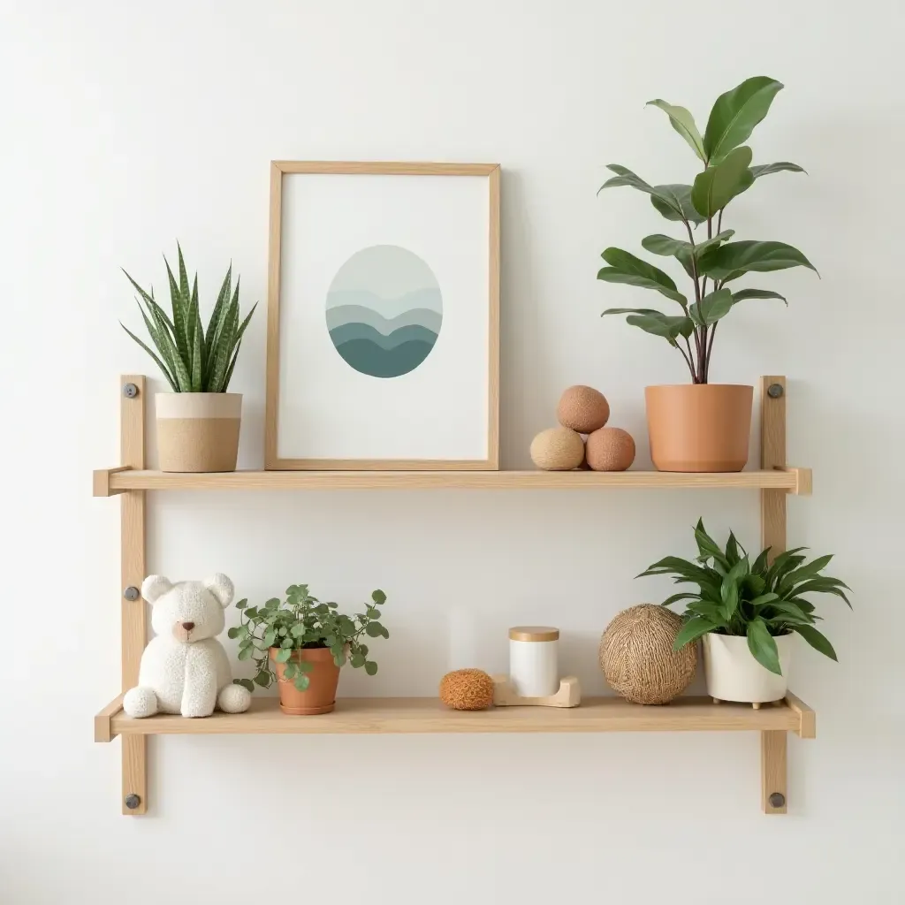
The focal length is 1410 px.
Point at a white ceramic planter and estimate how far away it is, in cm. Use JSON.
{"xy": [743, 670], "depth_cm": 184.5}
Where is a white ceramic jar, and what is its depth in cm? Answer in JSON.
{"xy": [534, 661], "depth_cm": 187.4}
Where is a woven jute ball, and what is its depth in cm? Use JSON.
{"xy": [646, 655], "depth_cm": 185.1}
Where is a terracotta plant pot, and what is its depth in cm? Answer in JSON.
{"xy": [700, 426], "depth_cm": 181.3}
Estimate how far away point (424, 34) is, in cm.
195.1
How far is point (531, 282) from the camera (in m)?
1.959
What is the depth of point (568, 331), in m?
1.960
